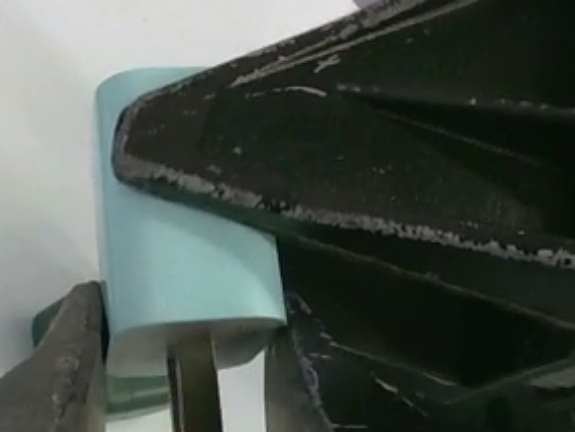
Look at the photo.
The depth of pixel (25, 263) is 381 mm.
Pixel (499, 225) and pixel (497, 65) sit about 27 mm from each other.
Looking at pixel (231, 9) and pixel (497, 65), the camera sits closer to pixel (497, 65).
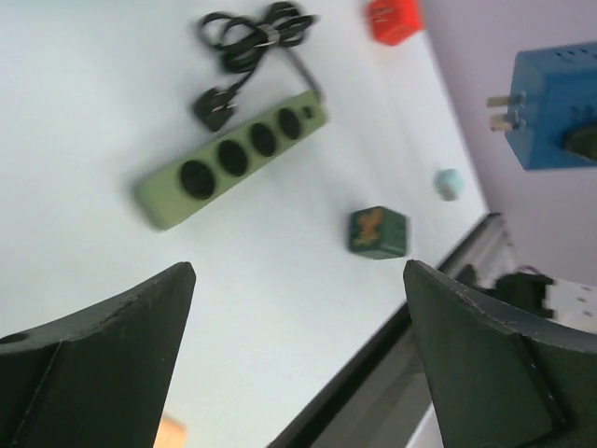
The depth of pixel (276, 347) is 385 mm.
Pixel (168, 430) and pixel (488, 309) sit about 247 mm from each other.
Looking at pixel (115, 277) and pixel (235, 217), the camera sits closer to pixel (115, 277).
